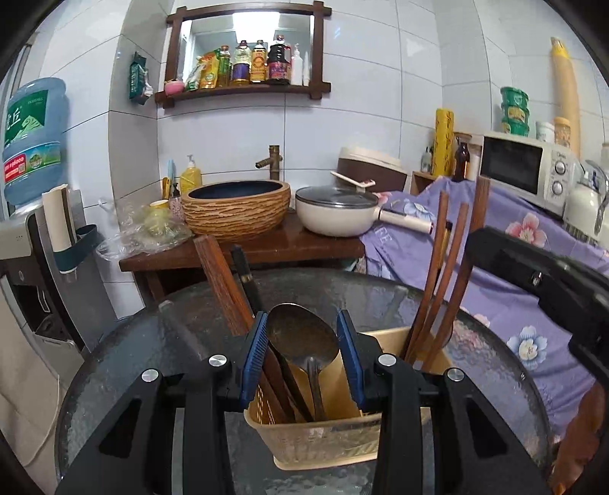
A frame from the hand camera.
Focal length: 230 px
the surface at x=205, y=380/the beige slotted caddy seen at x=324, y=438 farther from lens: The beige slotted caddy seen at x=324, y=438.
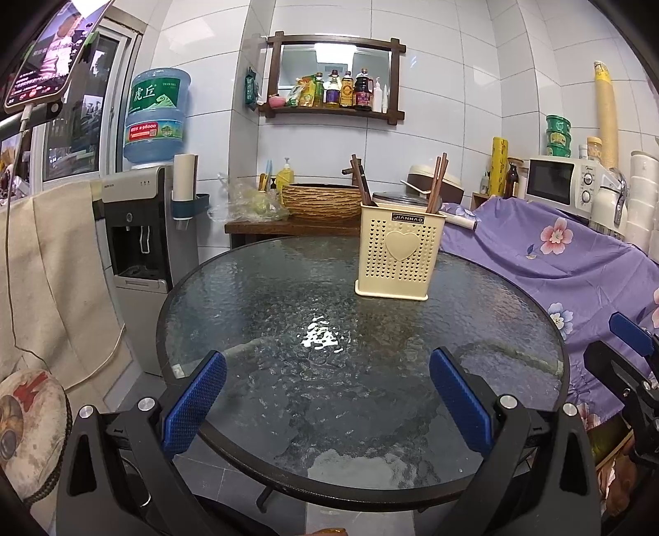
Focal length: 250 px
the surface at x=345, y=104/the surface at x=425, y=431 farther from lens: The surface at x=345, y=104.
